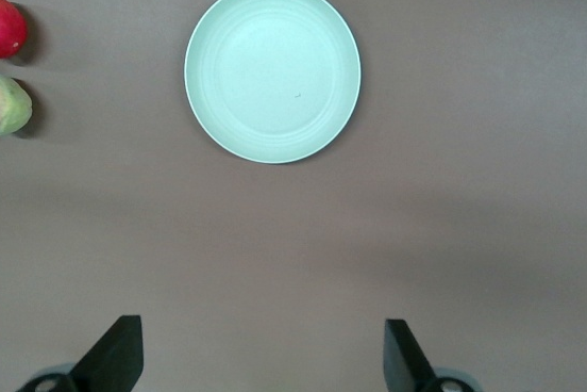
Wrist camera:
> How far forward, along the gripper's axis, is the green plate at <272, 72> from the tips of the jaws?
around 40.1 centimeters
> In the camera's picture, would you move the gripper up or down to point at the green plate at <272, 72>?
up
